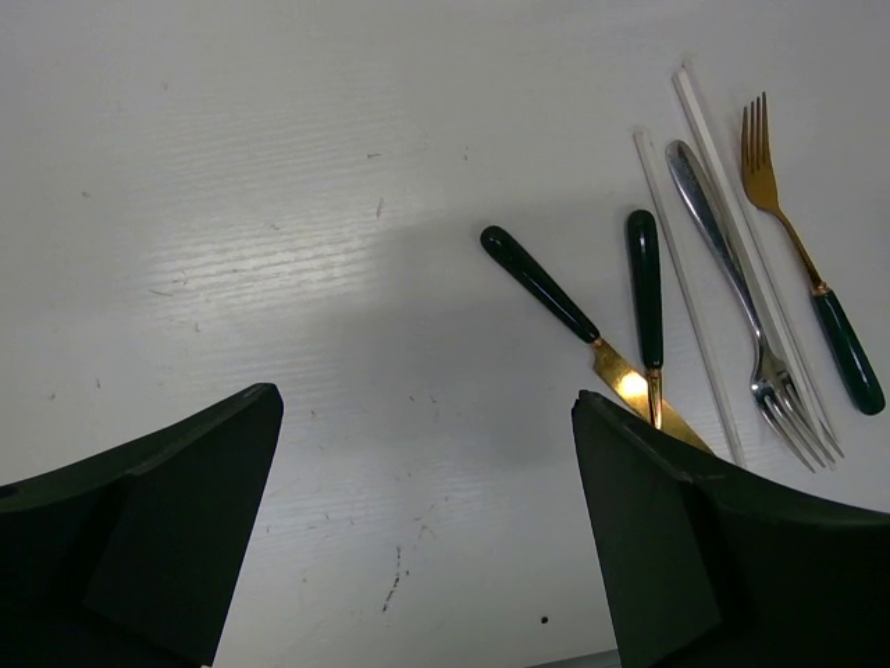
Swiping the dark teal handle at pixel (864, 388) toward the gripper: right or left, from the camera's view?
left

To spot the dark teal handle near the end of an edge-to-edge sweep of the photo, should the sweep begin at the right or left edge?
left

